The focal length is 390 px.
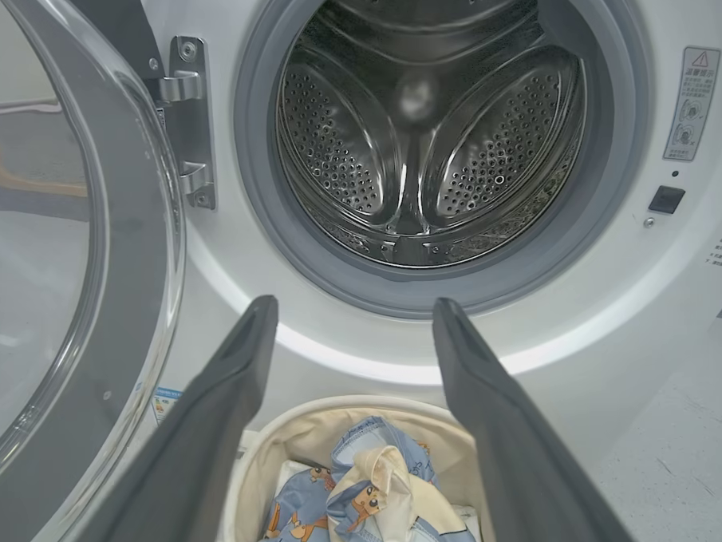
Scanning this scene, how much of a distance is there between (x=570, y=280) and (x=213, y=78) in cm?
36.0

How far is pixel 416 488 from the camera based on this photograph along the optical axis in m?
0.37

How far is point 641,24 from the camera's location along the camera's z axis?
24.8 cm

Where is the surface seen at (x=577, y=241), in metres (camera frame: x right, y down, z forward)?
(0.193, -0.026, 0.341)

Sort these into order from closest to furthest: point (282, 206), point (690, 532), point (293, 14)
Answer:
1. point (293, 14)
2. point (282, 206)
3. point (690, 532)

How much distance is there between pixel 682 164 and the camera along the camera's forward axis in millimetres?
293

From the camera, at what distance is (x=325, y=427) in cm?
45.0

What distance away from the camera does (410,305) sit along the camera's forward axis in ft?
1.33

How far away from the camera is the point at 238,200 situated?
360 mm

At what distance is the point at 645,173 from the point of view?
0.992 feet

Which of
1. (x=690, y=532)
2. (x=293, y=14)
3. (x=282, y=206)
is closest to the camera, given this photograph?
(x=293, y=14)

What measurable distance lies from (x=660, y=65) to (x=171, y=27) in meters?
0.35

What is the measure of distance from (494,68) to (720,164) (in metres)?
0.37

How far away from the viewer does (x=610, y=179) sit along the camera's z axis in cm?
30.5

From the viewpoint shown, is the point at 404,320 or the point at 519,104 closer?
the point at 404,320

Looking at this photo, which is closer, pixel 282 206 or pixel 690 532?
pixel 282 206

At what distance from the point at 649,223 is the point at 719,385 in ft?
2.57

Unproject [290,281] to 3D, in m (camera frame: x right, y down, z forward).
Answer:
(-0.072, 0.011, 0.407)

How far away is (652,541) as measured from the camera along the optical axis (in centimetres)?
52.4

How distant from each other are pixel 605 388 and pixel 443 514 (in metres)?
0.22

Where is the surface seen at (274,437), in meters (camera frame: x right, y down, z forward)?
(-0.091, 0.177, 0.416)

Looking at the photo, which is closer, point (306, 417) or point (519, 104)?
point (306, 417)

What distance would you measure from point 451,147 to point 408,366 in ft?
1.29
